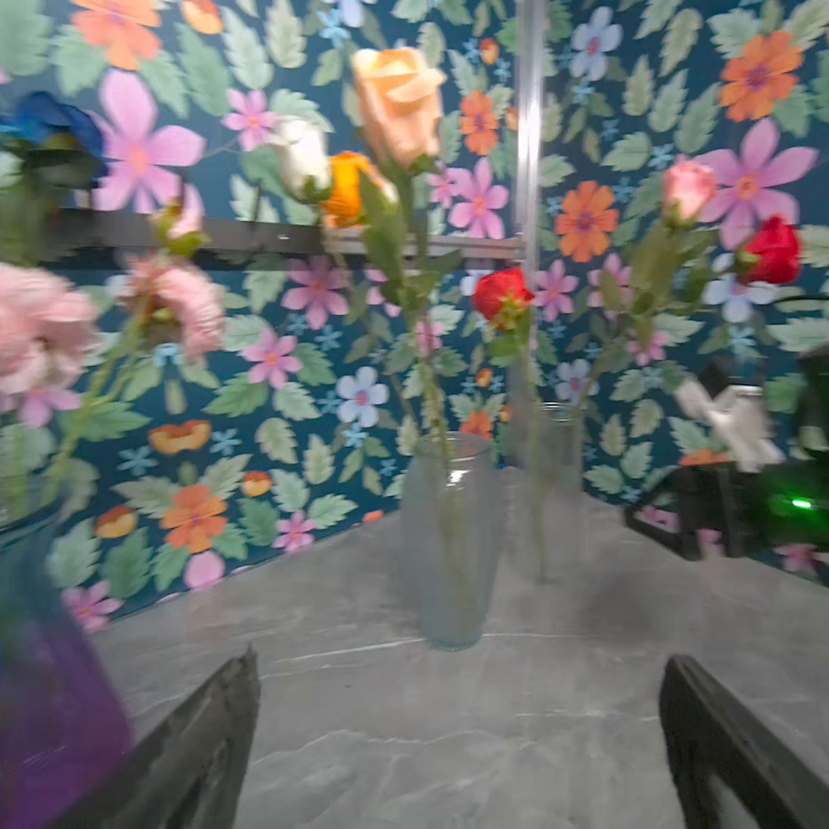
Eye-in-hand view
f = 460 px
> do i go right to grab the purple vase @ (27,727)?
no
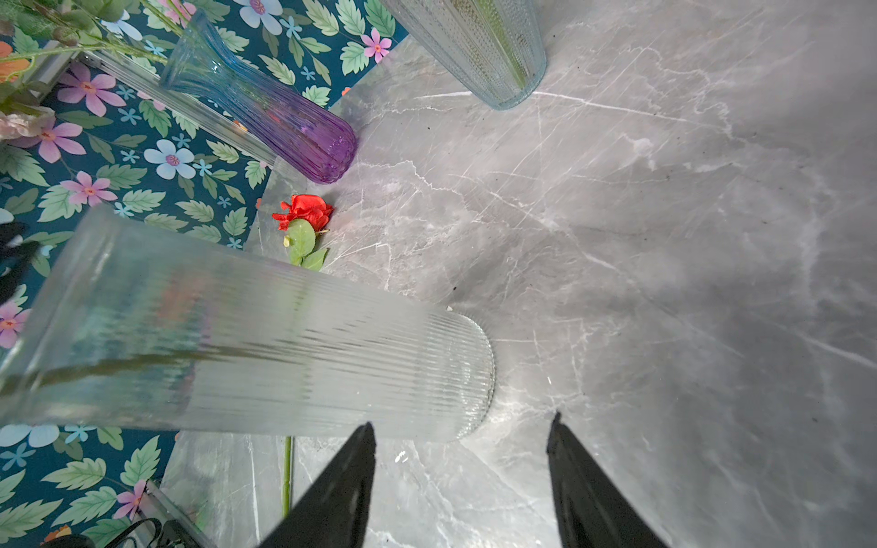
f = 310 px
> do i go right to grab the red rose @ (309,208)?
no
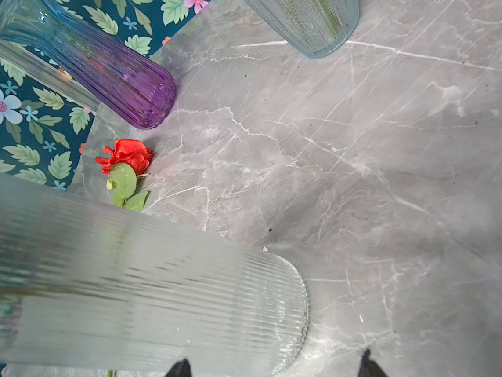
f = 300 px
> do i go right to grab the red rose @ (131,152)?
no
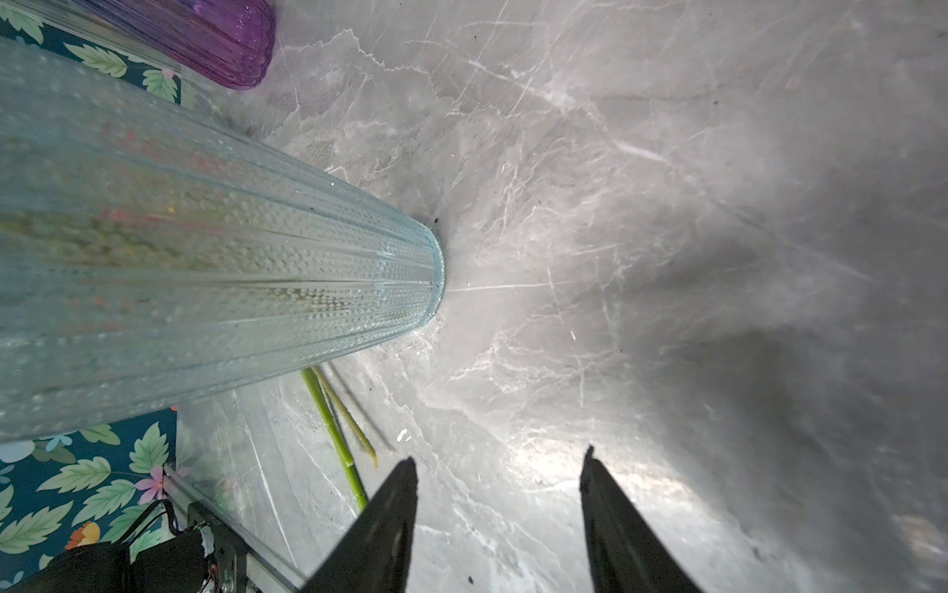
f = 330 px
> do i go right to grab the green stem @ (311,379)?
no
